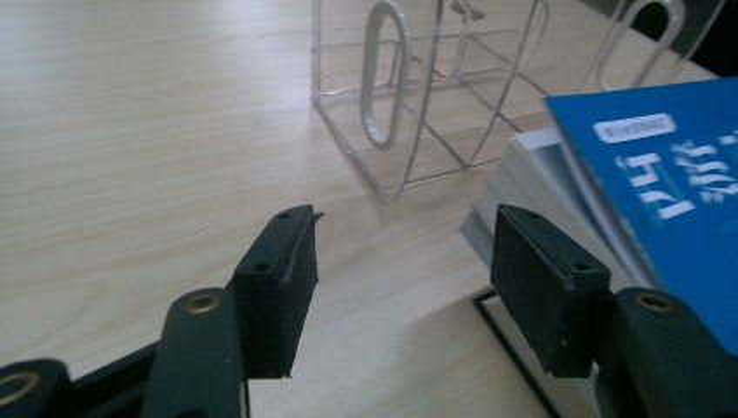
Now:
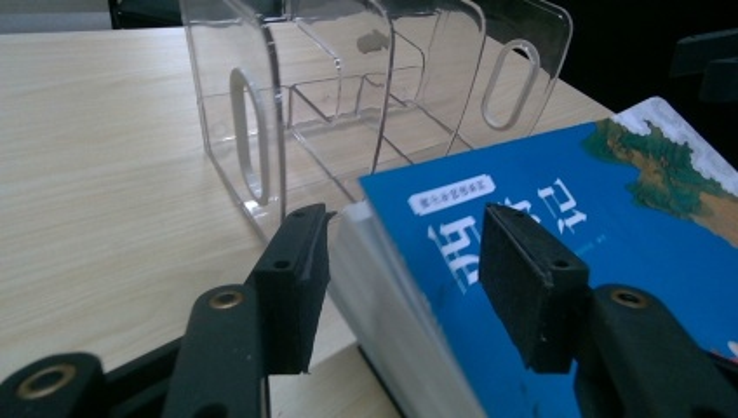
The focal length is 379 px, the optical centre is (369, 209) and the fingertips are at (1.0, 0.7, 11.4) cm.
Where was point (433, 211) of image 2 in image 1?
[619, 141]
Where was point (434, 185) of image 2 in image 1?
[615, 117]
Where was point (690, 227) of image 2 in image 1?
out of view
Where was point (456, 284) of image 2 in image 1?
[650, 217]
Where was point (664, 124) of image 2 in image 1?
out of view
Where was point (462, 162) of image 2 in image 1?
[638, 98]
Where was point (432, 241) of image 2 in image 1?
[621, 170]
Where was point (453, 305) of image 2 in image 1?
[654, 238]
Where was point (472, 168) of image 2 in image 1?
[650, 105]
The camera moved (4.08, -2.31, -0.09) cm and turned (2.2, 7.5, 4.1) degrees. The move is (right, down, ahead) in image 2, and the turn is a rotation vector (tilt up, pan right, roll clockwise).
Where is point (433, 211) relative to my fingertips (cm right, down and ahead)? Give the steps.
Same point in image 1: (619, 141)
Lens distortion: small
Corrected for the turn = (619, 141) rotated by (-2.2, -7.5, -4.1) degrees = (547, 146)
Shift in x = 547 - 433 = 114 px
Pixels from centre = 547 - 369 = 178 px
Depth = (focal length · move right - pixels from centre · move ahead) / shift = (379 · 4.08 - 178 · (-0.09)) / 114 = (1546.32 - (-16.02)) / 114 = 1562.34 / 114 = 13.7 cm
Right of the camera = (x - centre x) · depth / focal length = (433 - 369) · 13.7 / 379 = 2.3 cm
Down from the camera = (y - centre y) · depth / focal length = (211 - 209) · 13.7 / 379 = 0.1 cm
From the fingertips = (right, down, depth) - fingertips = (2.3, 0.1, 13.7) - (1.0, 0.7, 11.4) = (1.3, -0.6, 2.3) cm
Between the fingers? no
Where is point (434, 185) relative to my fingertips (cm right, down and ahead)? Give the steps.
Same point in image 1: (615, 117)
Lens distortion: small
Corrected for the turn = (615, 117) rotated by (-2.2, -7.5, -4.1) degrees = (542, 124)
Shift in x = 542 - 434 = 108 px
Pixels from centre = 542 - 369 = 173 px
Depth = (focal length · move right - pixels from centre · move ahead) / shift = (379 · 4.08 - 173 · (-0.09)) / 108 = (1546.32 - (-15.57)) / 108 = 1561.89 / 108 = 14.5 cm
Right of the camera = (x - centre x) · depth / focal length = (434 - 369) · 14.5 / 379 = 2.5 cm
Down from the camera = (y - centre y) · depth / focal length = (185 - 209) · 14.5 / 379 = -0.9 cm
From the fingertips = (right, down, depth) - fingertips = (2.5, -0.9, 14.5) - (1.0, 0.7, 11.4) = (1.5, -1.6, 3.1) cm
Between the fingers? no
